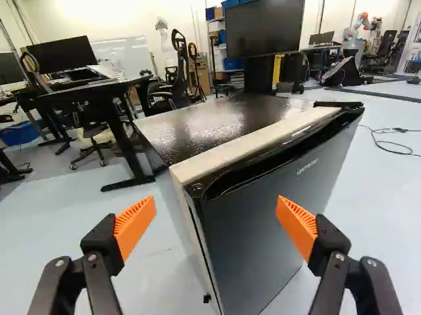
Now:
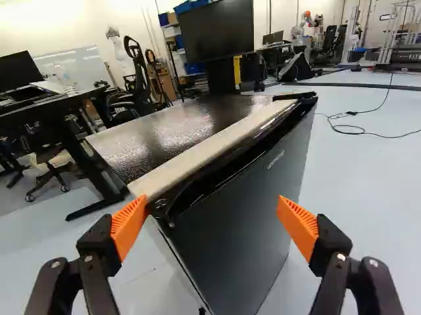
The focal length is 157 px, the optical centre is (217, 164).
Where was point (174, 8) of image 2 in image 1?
[222, 3]
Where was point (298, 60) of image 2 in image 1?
[347, 65]
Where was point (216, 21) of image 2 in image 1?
[263, 17]
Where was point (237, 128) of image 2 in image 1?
[272, 130]
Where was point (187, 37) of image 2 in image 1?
[230, 33]
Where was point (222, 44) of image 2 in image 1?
[265, 41]
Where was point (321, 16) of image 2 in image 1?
[380, 19]
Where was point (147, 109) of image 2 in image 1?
[183, 100]
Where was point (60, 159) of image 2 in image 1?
[102, 136]
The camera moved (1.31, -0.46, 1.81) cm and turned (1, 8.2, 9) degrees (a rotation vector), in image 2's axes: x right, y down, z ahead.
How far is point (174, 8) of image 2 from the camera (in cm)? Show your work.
Same point in image 1: (222, 3)
Lens distortion: too large to triangulate
Depth by eye: about 344.0 cm
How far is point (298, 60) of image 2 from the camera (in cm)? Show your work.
Same point in image 1: (347, 65)
Lens distortion: small
Without the rotation = (347, 65) rotated by (-1, -8.2, -9) degrees = (297, 62)
Disparity in y = 62 - 60 = 2 px, too small to triangulate
Depth by eye: about 441.0 cm
